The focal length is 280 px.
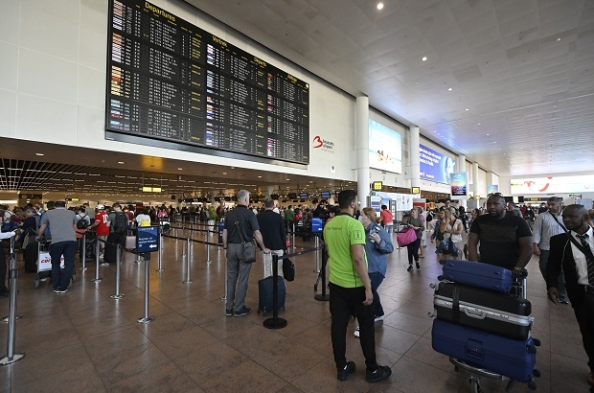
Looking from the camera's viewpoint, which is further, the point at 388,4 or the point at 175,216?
the point at 175,216

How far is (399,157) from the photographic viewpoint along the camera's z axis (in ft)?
62.3

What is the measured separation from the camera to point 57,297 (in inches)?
191

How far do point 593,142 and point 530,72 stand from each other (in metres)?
19.2

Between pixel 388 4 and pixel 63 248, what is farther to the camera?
pixel 388 4

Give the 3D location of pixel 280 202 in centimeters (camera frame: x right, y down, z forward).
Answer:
(-236, 88, 3884)

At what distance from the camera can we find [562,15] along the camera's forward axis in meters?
8.54

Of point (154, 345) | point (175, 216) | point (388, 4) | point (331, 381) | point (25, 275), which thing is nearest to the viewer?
point (331, 381)

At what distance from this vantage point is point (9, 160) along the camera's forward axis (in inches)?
460

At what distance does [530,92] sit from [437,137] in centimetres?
959

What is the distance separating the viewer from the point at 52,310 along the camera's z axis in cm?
426

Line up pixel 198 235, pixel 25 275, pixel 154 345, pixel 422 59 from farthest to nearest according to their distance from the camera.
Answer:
pixel 198 235 → pixel 422 59 → pixel 25 275 → pixel 154 345

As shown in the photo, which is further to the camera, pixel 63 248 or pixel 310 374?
pixel 63 248

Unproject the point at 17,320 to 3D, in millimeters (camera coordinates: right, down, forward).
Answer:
(-3892, 1729, 3844)

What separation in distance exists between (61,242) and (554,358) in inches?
297

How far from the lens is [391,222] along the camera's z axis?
30.1ft

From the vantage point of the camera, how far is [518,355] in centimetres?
201

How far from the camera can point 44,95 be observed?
18.4 feet

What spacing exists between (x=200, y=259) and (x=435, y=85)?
13433 mm

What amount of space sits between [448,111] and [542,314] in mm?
16191

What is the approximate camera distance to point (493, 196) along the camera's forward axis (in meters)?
2.96

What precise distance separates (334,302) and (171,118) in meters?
6.86

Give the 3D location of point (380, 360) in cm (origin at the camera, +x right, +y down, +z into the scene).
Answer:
(86, 169, 284)
